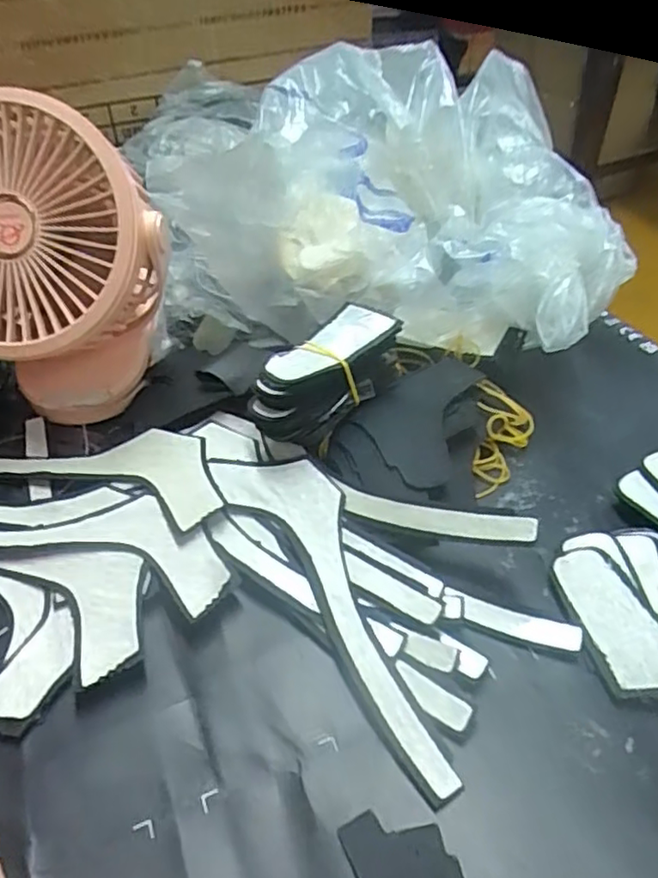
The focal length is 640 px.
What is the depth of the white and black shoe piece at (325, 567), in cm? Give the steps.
Endpoints: (227, 462), (454, 797)
True span ≈ 18.1 cm
Apparent span = sqrt((454 - 227)^2 + (797 - 462)^2) = 405 px
Depth = focal length * true span / apparent span = 640 * 18.1 / 405 = 28.6 cm
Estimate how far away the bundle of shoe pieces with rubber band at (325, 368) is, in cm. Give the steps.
Endpoints: (263, 435), (389, 316)
True span ≈ 9.1 cm
Apparent span = sqrt((389 - 263)^2 + (435 - 316)^2) = 173 px
Depth = focal length * true span / apparent span = 640 * 9.1 / 173 = 33.7 cm
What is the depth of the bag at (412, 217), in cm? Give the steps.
Endpoints: (149, 198), (597, 198)
True span ≈ 27.0 cm
Apparent span = 597 - 149 = 448 px
Depth = focal length * true span / apparent span = 640 * 27.0 / 448 = 38.6 cm
